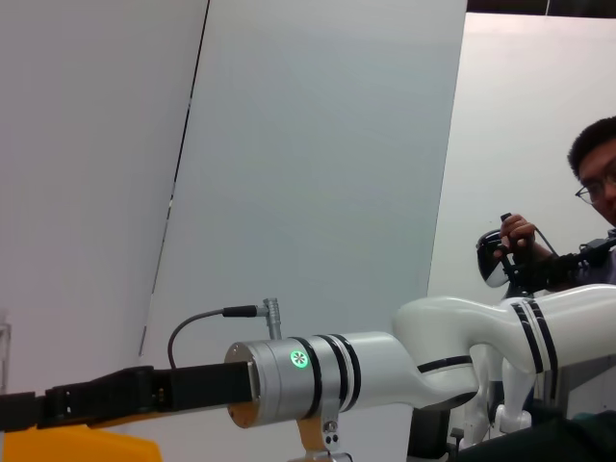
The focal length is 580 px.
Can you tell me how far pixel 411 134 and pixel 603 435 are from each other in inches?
29.41

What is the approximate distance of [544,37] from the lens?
3000 mm

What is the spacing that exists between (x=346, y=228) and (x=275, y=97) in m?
0.235

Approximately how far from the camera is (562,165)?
2.836 metres

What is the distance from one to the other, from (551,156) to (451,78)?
2.236 m

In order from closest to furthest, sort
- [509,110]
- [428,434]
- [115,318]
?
[115,318] → [428,434] → [509,110]

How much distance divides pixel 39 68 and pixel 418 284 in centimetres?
53.3

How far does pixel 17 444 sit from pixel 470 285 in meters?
2.479

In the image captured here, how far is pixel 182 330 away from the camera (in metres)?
0.866

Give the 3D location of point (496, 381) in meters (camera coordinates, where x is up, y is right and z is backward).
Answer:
(-0.502, 0.658, -2.001)

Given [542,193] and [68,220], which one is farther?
[542,193]

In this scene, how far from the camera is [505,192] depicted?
9.358 feet

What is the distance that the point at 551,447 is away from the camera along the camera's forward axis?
115.6cm

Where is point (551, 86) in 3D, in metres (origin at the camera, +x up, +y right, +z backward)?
(0.733, 1.239, -2.933)

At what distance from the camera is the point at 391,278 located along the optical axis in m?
0.822

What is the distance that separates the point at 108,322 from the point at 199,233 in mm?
190

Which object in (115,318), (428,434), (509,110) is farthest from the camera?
(509,110)

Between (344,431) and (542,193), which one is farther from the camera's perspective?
(542,193)

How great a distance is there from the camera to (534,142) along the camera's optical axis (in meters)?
2.880

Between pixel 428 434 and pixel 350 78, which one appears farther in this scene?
pixel 428 434

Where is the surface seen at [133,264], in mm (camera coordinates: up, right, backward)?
(-43, -236, -823)

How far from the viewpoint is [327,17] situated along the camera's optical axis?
90.7 cm

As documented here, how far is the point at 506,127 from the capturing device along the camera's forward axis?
2920 millimetres
